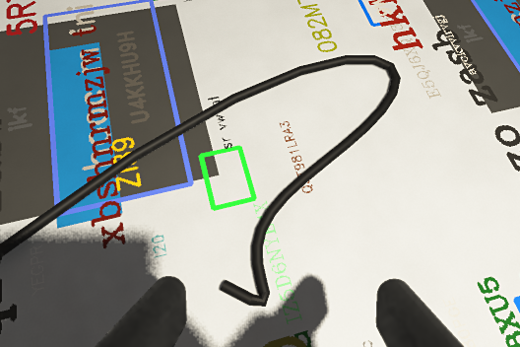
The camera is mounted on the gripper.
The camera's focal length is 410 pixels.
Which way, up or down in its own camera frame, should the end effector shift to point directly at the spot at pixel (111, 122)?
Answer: up
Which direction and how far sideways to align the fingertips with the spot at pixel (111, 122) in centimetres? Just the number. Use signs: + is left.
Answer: 9.9
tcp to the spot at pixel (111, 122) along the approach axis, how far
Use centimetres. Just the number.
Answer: 11.0
